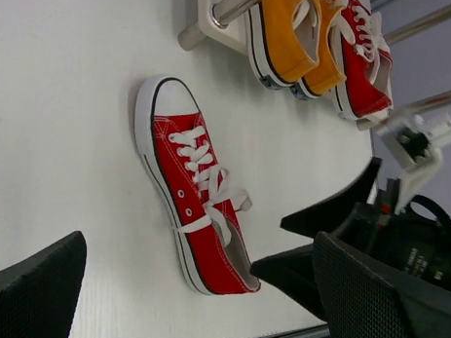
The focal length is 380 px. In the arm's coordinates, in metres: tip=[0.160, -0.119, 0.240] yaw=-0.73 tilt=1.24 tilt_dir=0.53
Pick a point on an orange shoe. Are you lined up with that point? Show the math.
Orange shoe: pixel (281, 53)
Where the gripper would land, going straight down: (20, 272)
Error right in the picture ≈ 0.221 m
Error up in the picture ≈ 0.248 m
Picture right, in the arm's axes = (cos(yaw), sin(yaw)) = (cos(-0.73), sin(-0.73)) = (0.745, -0.667)
Picture up, in the arm's axes = (-sin(yaw), cos(yaw)) = (0.667, 0.745)
Move = error right * picture right + error up * picture up = 0.221 * (0.745, -0.667) + 0.248 * (0.667, 0.745) = (0.330, 0.037) m
New position = tip + move = (0.160, -0.119) + (0.330, 0.037) = (0.490, -0.082) m
Distance to move = sqrt(0.330^2 + 0.037^2) = 0.332 m
Lined up (within 0.02 m)? 0.332 >= 0.02, so no
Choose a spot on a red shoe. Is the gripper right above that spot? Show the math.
Red shoe: pixel (174, 148)
Where the gripper would land, going straight down: (20, 272)
Error right in the picture ≈ 0.126 m
Error up in the picture ≈ 0.129 m
Picture right, in the arm's axes = (cos(yaw), sin(yaw)) = (cos(-0.73), sin(-0.73)) = (0.745, -0.667)
Picture up, in the arm's axes = (-sin(yaw), cos(yaw)) = (0.667, 0.745)
Move = error right * picture right + error up * picture up = 0.126 * (0.745, -0.667) + 0.129 * (0.667, 0.745) = (0.180, 0.012) m
New position = tip + move = (0.160, -0.119) + (0.180, 0.012) = (0.340, -0.107) m
Distance to move = sqrt(0.180^2 + 0.012^2) = 0.180 m
Lined up (within 0.02 m)? 0.180 >= 0.02, so no
